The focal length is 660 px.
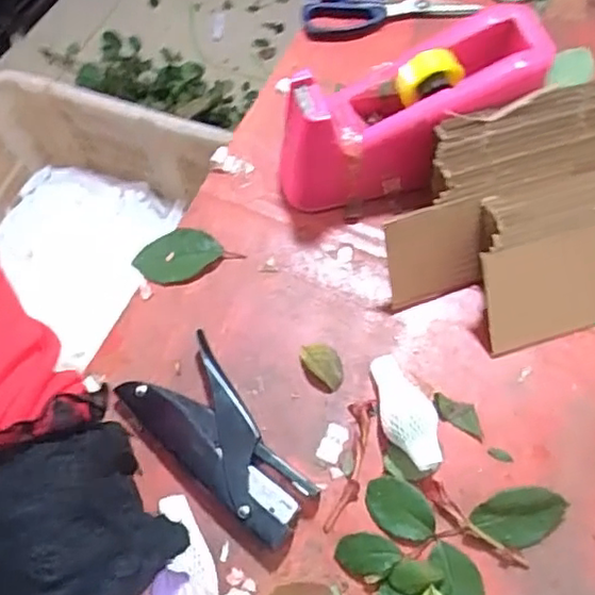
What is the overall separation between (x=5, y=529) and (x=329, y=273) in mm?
307

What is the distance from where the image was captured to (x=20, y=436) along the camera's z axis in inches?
10.98

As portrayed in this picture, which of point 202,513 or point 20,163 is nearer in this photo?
point 202,513

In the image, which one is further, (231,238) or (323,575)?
(231,238)

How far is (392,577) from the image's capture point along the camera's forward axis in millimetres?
417

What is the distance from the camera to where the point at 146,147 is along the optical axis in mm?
1246

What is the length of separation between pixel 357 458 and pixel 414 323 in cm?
11.0

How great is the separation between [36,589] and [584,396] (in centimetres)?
36.5

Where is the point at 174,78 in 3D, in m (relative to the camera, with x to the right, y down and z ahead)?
(-0.307, -0.545, 1.634)

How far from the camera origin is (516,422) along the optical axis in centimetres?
45.8

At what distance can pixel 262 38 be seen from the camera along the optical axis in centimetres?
168.4

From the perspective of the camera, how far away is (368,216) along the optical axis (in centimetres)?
53.5

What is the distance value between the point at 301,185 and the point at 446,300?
0.142 metres

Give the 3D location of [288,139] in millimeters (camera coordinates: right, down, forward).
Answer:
(-6, -116, 485)

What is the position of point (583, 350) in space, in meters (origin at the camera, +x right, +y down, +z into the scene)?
(0.207, 0.038, 0.478)

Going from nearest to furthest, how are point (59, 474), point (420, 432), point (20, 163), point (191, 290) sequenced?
point (59, 474) → point (420, 432) → point (191, 290) → point (20, 163)

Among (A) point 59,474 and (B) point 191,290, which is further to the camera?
(B) point 191,290

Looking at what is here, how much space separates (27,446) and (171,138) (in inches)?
38.45

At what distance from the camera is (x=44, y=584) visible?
264mm

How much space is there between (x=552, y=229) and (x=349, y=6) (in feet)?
1.007

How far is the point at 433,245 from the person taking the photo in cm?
47.0

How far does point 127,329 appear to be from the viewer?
0.508 m

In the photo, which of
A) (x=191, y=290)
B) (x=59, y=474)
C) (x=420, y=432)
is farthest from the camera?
(x=191, y=290)
